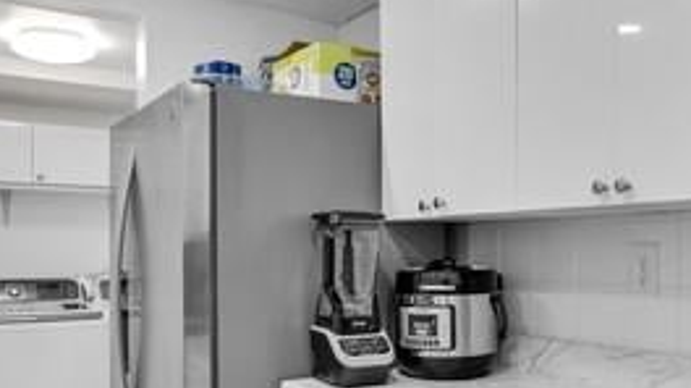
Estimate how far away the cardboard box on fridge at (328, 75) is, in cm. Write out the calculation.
Opposite edges: (262, 63), (380, 75)
Actual size ~ 34.9 cm
Size in the image = sqrt((380 - 262)**2 + (75 - 63)**2) = 119 px
Focal length ~ 750 px
Depth = focal length * actual size / size in the image = 750 * 34.9 / 119 = 220.0 cm
